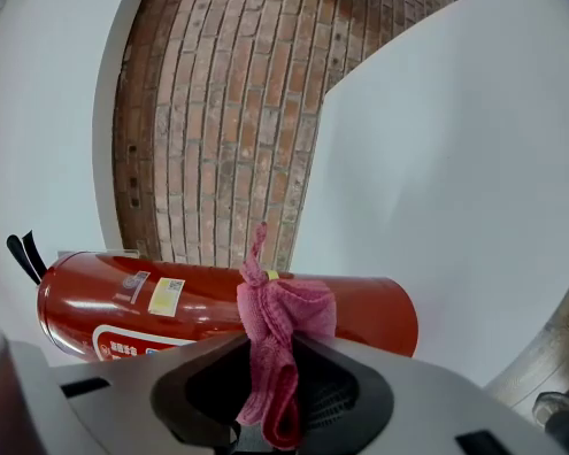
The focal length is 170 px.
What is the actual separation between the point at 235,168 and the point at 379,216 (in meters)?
0.467

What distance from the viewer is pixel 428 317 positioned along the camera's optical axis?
13.0cm

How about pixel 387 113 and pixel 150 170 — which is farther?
pixel 150 170

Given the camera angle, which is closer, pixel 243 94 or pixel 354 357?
pixel 354 357

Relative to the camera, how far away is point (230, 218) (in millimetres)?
601

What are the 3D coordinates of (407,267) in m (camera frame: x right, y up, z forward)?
(0.139, -0.042, 0.170)

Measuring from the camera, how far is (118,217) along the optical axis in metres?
0.527

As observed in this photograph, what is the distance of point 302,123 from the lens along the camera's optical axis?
0.520m

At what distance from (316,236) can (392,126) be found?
30.9 cm

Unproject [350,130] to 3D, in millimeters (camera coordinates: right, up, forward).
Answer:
(136, 204, 332)

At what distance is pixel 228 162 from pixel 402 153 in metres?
0.490

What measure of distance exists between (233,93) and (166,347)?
0.629 meters

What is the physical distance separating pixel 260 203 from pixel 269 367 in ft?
1.792

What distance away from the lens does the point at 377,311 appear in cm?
13.7

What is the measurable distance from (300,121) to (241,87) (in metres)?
0.210

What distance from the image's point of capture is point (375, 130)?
252mm

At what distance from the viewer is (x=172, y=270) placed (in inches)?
5.25

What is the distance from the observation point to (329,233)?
387 millimetres

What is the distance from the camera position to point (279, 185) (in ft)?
1.912

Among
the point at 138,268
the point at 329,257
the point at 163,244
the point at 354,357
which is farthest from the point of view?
the point at 163,244

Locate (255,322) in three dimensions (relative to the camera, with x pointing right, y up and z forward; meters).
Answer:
(-0.017, -0.055, 0.091)

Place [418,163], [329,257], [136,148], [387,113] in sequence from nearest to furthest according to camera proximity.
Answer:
[418,163], [387,113], [329,257], [136,148]

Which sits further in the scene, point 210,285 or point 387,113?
point 387,113
